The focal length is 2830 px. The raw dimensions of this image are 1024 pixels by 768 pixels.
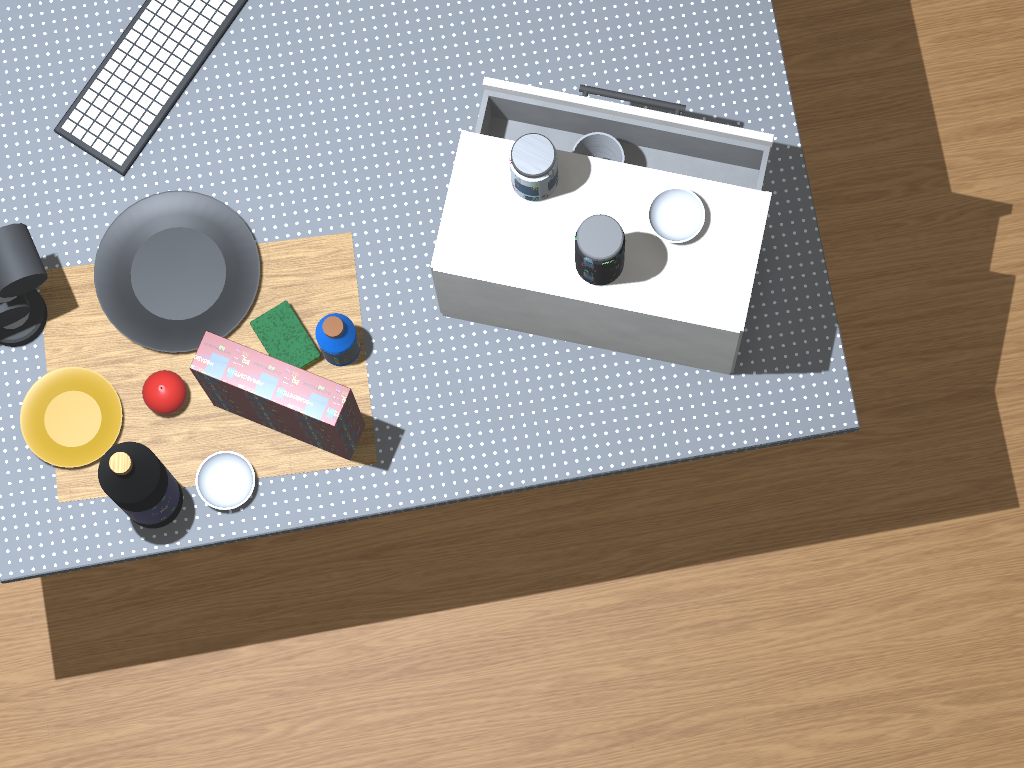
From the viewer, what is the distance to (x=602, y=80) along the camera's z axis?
170.39 inches

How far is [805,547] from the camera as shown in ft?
15.795

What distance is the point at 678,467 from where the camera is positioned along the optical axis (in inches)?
190.86

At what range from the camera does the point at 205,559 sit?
483.7 centimetres

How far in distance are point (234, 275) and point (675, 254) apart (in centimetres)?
71.1

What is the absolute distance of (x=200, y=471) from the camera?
4.200m

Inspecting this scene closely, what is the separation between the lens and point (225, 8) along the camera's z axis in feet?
14.269

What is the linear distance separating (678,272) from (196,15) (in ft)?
2.976

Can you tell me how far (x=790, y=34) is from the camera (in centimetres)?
500.0

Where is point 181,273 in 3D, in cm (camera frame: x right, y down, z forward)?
(-49.9, -16.7, 427.8)

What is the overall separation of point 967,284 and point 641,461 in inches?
37.70

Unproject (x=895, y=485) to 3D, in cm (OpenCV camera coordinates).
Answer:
(65.4, 17.3, 483.2)

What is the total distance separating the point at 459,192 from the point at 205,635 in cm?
115.5

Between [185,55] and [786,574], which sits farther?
[786,574]

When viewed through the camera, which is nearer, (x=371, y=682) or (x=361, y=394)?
(x=361, y=394)

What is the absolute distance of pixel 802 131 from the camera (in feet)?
16.284
